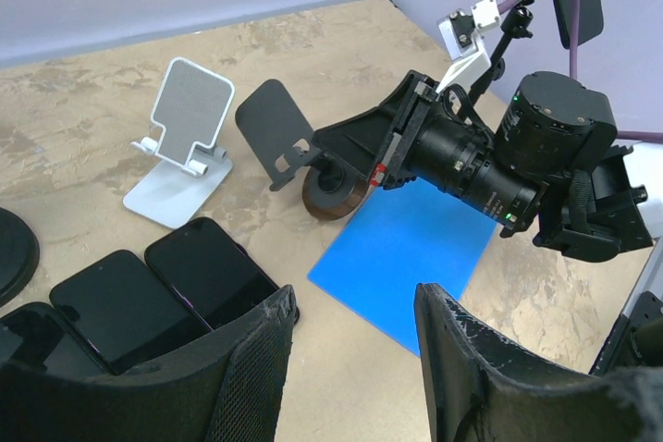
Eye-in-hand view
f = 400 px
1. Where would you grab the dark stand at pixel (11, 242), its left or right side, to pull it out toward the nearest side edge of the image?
left
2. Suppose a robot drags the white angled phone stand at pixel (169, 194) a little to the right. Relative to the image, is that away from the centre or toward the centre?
toward the centre
